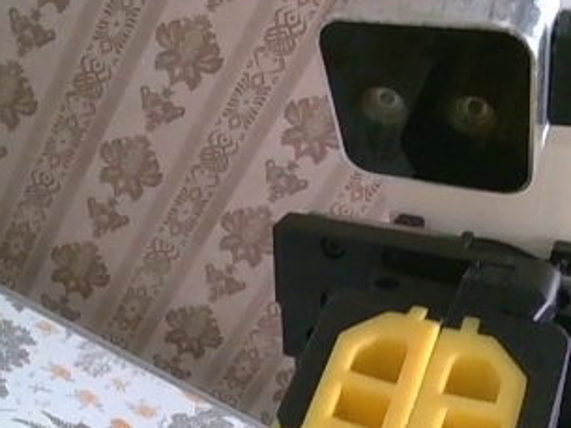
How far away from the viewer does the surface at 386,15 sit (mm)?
134 mm
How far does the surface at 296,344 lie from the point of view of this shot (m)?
0.195 m
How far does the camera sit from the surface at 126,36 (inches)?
28.1 in
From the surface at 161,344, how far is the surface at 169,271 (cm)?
9.3 cm
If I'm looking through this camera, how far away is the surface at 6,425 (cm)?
60.4 cm
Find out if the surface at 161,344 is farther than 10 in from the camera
yep
